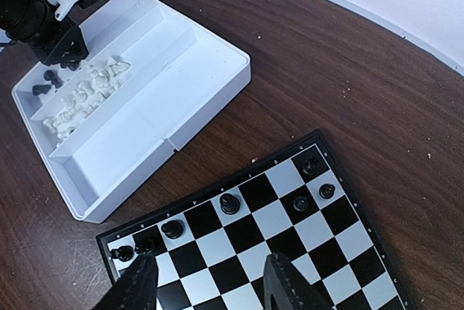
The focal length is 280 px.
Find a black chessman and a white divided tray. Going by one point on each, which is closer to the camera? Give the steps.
Black chessman: pixel (230, 204), depth: about 27.0 cm
White divided tray: pixel (184, 73), depth: about 37.0 cm
Depths: 27.0 < 37.0
Answer: black chessman
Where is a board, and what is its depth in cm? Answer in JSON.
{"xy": [212, 266], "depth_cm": 25.1}
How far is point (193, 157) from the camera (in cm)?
32.1
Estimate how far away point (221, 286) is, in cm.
24.0
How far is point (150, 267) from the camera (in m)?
0.09
